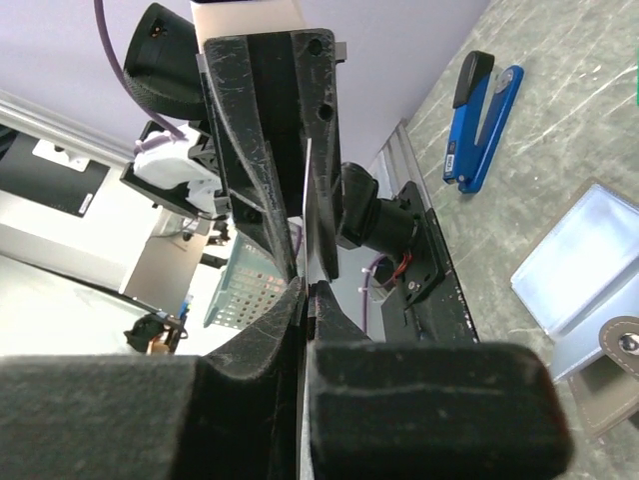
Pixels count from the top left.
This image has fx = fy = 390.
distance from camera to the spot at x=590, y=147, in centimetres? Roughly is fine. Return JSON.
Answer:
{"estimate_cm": 31}
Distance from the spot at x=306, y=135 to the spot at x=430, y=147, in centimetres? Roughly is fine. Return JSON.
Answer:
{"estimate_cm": 42}
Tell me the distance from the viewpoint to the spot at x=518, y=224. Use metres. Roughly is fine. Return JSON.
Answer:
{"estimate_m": 0.35}
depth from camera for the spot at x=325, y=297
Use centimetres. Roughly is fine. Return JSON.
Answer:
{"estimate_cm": 12}
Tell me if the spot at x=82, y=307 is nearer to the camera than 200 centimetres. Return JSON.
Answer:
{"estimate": false}
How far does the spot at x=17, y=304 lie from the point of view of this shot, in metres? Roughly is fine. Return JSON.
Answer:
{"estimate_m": 2.83}
